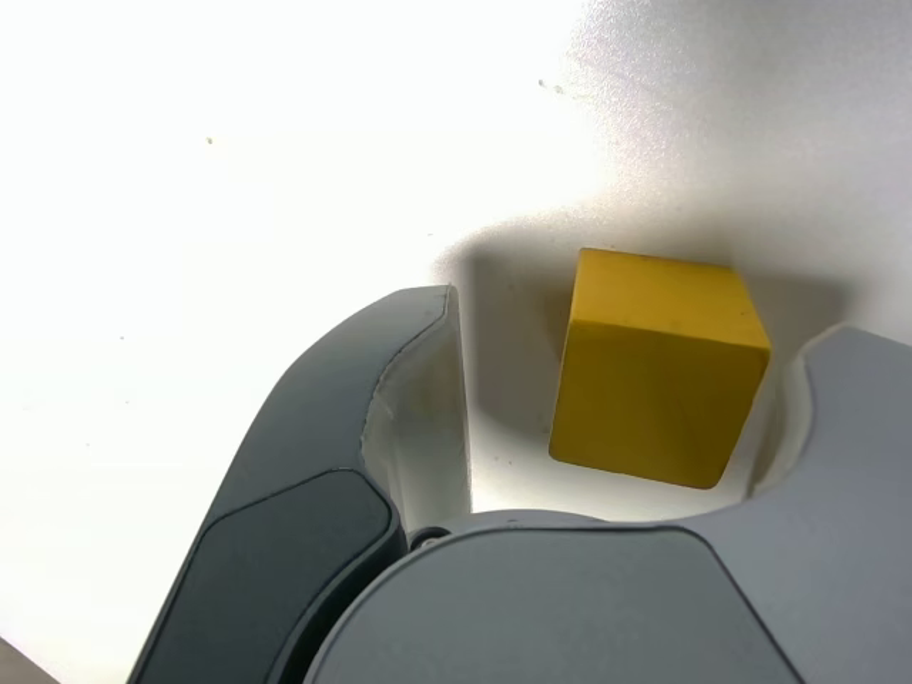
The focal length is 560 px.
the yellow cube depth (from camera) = 11.4 centimeters
